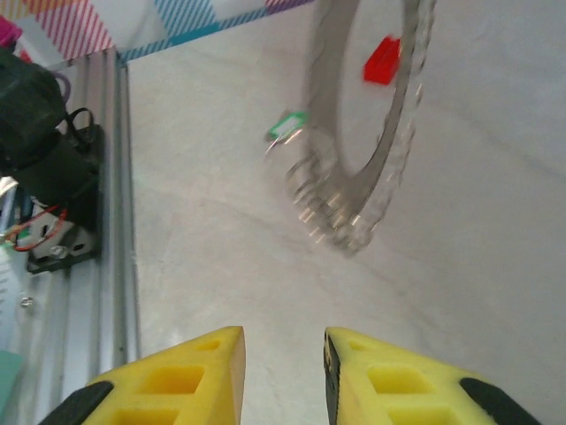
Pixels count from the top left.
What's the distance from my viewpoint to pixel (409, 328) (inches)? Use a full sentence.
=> Measured from the camera, pixel (409, 328) is 9.6 inches away.
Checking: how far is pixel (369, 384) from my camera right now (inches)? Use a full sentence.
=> Pixel (369, 384) is at a depth of 2.5 inches.
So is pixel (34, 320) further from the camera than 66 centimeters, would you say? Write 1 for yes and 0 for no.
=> 0
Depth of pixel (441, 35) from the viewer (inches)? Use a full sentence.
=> Pixel (441, 35) lies at roughly 17.3 inches from the camera.
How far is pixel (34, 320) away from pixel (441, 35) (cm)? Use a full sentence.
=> The distance of pixel (34, 320) from pixel (441, 35) is about 54.5 centimeters.
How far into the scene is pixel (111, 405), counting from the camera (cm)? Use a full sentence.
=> In camera coordinates, pixel (111, 405) has a depth of 5.7 centimeters.
